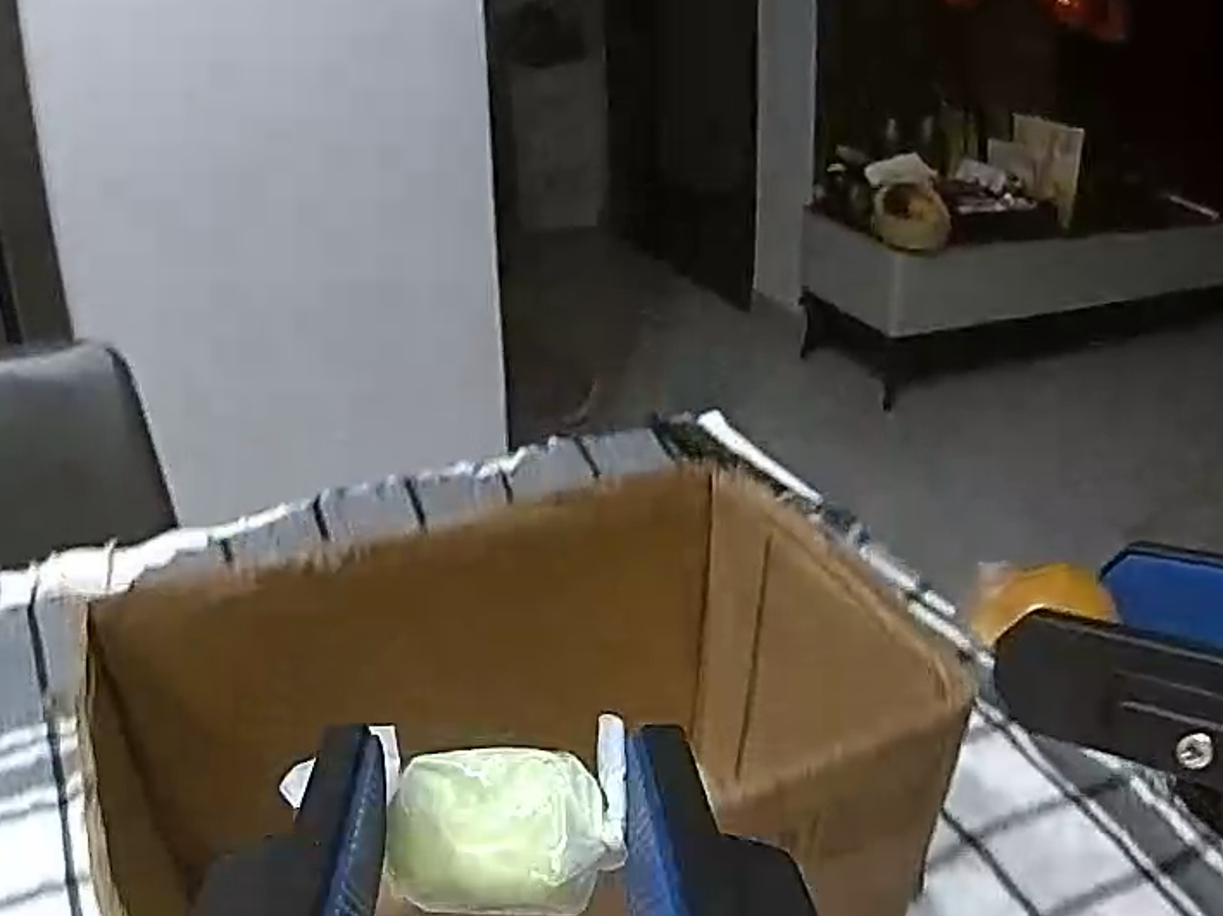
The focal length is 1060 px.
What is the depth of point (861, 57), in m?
2.33
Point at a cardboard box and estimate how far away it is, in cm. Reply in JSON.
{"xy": [682, 596], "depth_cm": 40.1}
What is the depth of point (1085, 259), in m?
2.36
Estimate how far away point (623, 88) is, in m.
3.33
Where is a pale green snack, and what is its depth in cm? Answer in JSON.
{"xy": [490, 828], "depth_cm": 13.1}
